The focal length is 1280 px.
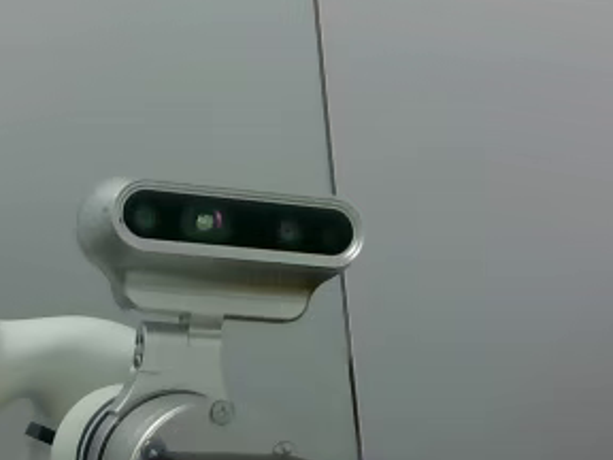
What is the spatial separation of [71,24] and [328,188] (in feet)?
0.58

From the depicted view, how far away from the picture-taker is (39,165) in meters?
0.75

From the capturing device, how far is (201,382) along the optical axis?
0.47 m

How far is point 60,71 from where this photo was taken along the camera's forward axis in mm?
749

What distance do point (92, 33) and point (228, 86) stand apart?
0.08 m

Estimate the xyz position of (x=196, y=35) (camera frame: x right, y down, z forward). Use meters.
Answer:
(-0.064, -0.113, 0.757)

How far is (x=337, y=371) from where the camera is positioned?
790 millimetres

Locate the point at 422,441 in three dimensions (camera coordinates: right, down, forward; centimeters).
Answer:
(7.3, 13.2, 80.2)

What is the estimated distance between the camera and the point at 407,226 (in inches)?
30.97

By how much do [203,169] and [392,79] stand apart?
12.3 cm

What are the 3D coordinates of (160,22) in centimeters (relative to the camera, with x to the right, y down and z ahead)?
(-8.4, -12.0, 75.3)

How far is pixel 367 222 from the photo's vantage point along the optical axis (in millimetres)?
783

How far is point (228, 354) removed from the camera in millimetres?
781

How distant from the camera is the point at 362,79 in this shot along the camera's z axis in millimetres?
773

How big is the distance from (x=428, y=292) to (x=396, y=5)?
172mm

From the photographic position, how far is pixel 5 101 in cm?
74.6

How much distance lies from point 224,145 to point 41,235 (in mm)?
121

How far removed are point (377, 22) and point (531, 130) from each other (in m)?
0.11
